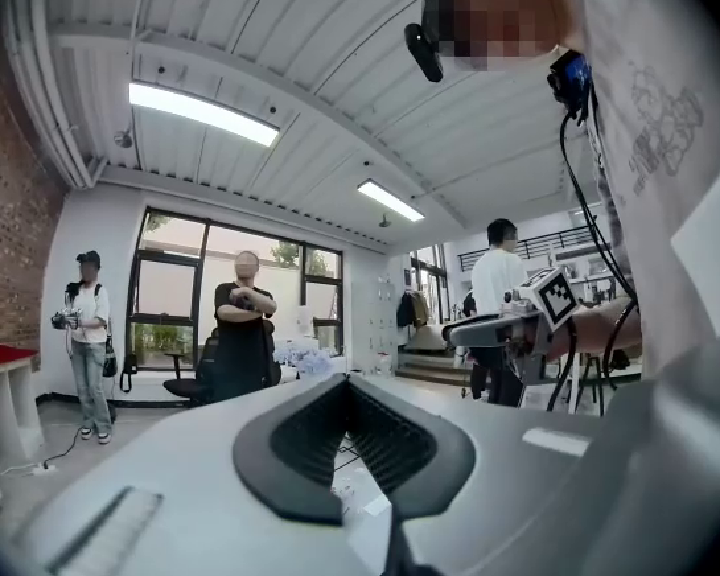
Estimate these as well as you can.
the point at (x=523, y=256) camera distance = 7.12 meters
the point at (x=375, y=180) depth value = 2.43 meters
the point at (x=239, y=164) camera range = 1.87 meters
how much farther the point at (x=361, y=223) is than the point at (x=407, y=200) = 0.80 meters
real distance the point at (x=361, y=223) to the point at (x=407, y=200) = 1.09 meters
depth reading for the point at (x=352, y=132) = 1.46 meters
